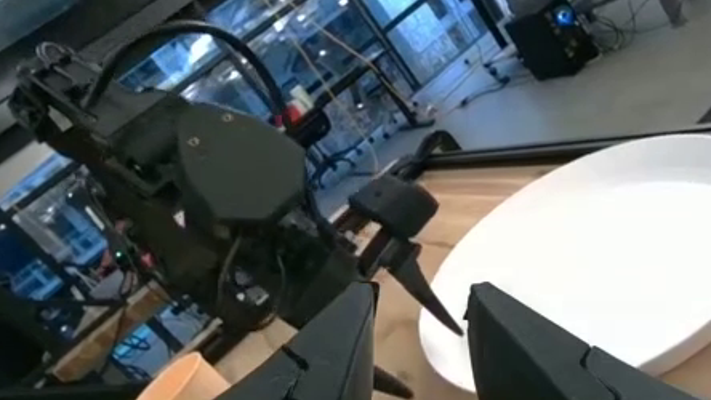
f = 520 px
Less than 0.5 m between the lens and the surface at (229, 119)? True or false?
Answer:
true
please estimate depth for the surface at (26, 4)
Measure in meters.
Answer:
It's about 3.631 m away.
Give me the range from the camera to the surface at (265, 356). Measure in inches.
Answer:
I'd estimate 25.3 in.
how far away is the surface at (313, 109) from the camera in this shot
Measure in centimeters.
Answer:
It's 409.1 cm away.
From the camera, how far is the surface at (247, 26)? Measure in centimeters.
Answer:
399.1 cm.
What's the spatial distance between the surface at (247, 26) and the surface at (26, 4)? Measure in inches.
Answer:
It comes to 56.7 in.
